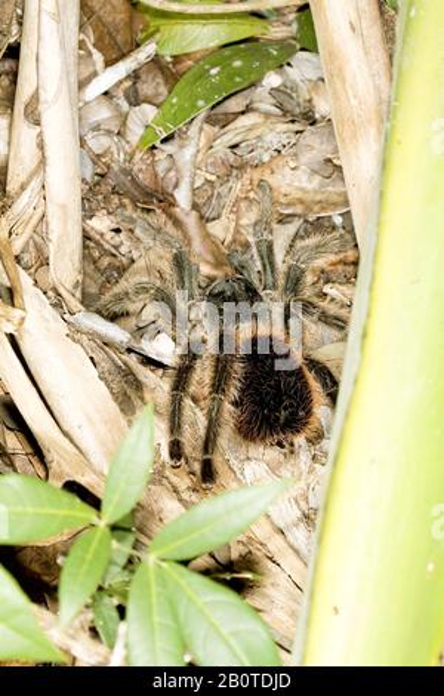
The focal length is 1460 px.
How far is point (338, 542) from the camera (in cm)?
43.1
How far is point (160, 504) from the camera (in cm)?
53.4
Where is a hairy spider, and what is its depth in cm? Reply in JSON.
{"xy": [258, 345], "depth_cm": 58.3}
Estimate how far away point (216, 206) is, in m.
0.654
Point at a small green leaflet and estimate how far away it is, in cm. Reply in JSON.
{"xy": [215, 83], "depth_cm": 63.4}
